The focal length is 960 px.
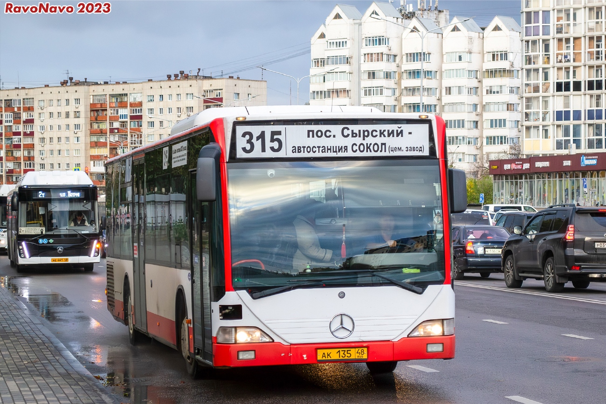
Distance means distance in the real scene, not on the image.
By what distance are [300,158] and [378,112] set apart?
3.40ft

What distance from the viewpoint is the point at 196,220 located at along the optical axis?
9062 mm

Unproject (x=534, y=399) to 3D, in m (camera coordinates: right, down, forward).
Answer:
(2.01, 1.71, 8.36)

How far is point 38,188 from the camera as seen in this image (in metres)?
30.5

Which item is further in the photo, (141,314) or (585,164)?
(585,164)

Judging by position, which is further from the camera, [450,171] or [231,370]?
[231,370]

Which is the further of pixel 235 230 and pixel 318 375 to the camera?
pixel 318 375

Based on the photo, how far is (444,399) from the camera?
8453 mm

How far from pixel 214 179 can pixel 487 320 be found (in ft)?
27.1

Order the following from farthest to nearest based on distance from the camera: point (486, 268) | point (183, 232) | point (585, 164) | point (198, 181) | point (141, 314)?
point (585, 164), point (486, 268), point (141, 314), point (183, 232), point (198, 181)

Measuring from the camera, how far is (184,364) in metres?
11.1

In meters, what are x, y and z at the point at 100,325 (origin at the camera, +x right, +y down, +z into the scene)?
(-3.33, 2.03, 15.85)

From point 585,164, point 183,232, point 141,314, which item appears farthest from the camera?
point 585,164

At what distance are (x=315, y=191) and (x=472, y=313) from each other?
339 inches

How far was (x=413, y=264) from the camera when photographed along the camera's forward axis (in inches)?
336

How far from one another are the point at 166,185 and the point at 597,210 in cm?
1249

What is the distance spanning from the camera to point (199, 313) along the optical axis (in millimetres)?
8992

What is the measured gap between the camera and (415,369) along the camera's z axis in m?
10.4

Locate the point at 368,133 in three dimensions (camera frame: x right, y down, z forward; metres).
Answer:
(0.60, -0.62, 8.75)

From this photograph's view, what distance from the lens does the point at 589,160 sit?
77.3m

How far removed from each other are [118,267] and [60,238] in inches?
683

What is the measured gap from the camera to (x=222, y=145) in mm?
8508

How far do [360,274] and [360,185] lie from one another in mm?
797
